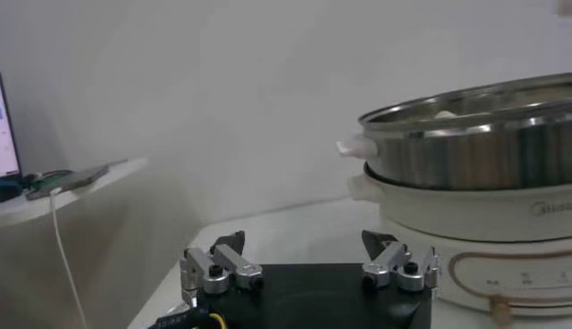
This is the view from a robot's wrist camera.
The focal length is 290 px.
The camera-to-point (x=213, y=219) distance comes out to 77.8 cm.
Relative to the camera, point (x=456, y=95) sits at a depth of 49.1 cm.
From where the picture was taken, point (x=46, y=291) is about 86.2 cm away.
